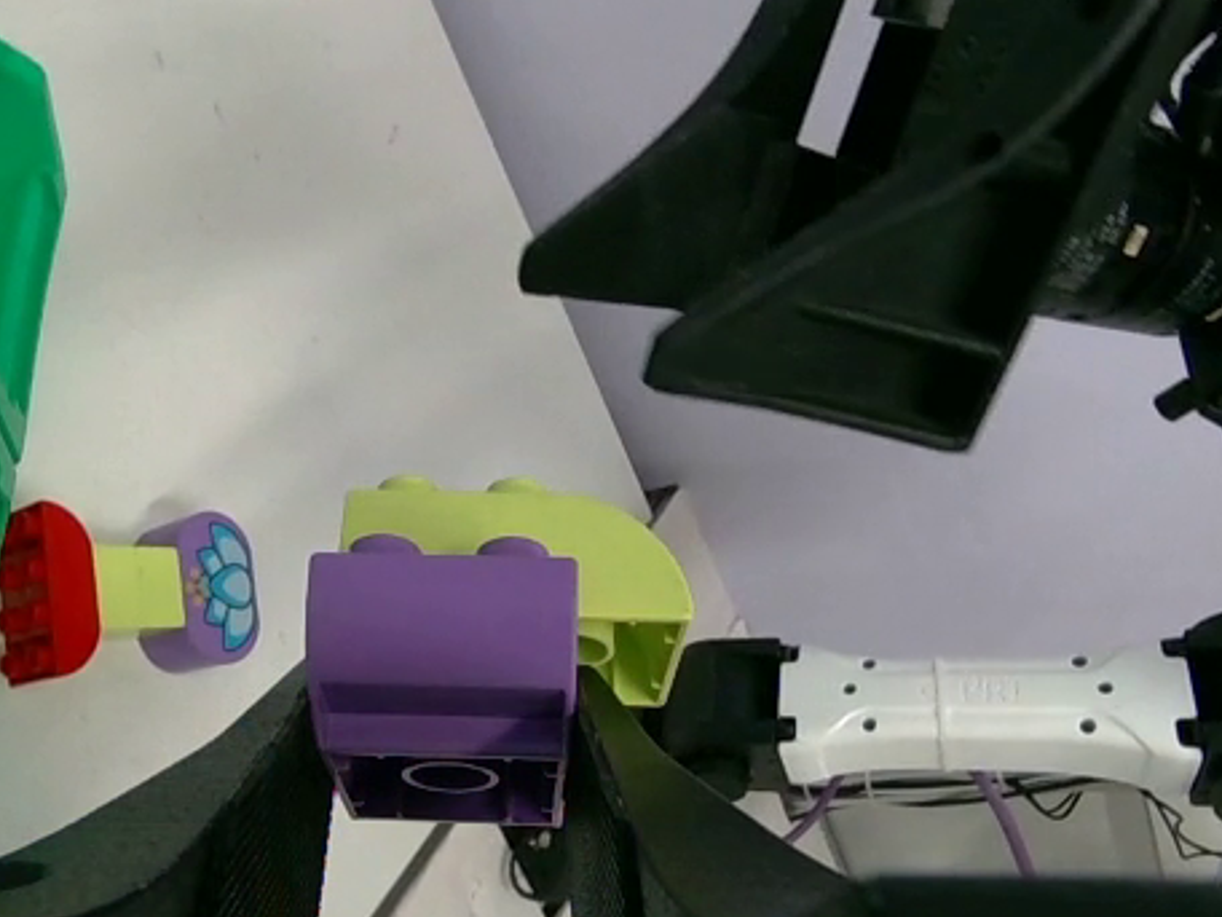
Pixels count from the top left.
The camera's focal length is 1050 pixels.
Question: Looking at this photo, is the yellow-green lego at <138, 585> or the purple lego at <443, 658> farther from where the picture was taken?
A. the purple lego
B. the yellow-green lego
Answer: B

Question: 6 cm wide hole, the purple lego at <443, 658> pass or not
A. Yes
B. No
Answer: A

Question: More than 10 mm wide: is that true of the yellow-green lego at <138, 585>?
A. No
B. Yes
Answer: B

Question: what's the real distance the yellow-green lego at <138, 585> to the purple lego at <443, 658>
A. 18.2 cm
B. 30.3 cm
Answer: B

